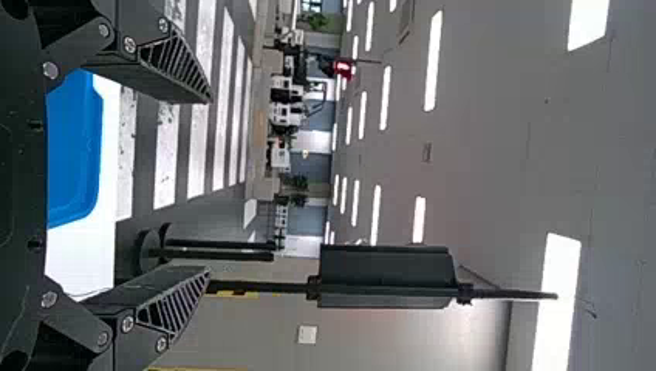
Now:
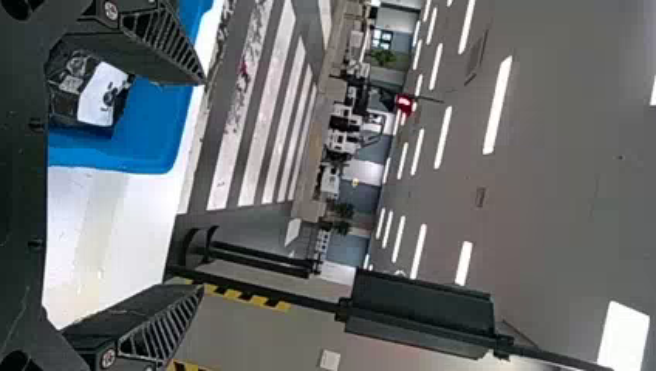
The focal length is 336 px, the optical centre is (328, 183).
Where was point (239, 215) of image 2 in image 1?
[190, 207]
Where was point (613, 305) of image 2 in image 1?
[551, 236]
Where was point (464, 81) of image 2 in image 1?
[399, 39]
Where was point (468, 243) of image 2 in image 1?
[420, 199]
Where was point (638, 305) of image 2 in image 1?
[571, 234]
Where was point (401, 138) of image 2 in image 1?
[344, 103]
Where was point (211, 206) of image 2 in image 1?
[158, 204]
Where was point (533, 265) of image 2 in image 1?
[480, 210]
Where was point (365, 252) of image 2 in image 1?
[325, 220]
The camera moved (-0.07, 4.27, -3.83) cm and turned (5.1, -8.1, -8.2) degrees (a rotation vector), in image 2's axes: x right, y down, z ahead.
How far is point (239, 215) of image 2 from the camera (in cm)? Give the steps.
Match in image 1: (190, 207)
Lens distortion: small
With the camera's turn undone = (190, 207) rotated by (-5.1, 8.1, 8.2) degrees = (238, 220)
Parallax in y = 220 - 215 = 5 px, too small to triangulate
Depth by eye ≈ 313.6 cm
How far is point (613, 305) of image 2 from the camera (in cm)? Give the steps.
Match in image 1: (551, 236)
Lens distortion: small
With the camera's turn undone = (551, 236) rotated by (-5.1, 8.1, 8.2) degrees = (620, 315)
Parallax in y = 315 - 305 = 10 px
Pixels from centre = 315 - 183 = 132 px
Depth = (focal length · move down - pixels from centre · move ahead) / parallax = (336 · 4.27 - 132 · (-3.83)) / 10 = (1434.72 - (-505.56)) / 10 = 1940.28 / 10 = 194.0 cm
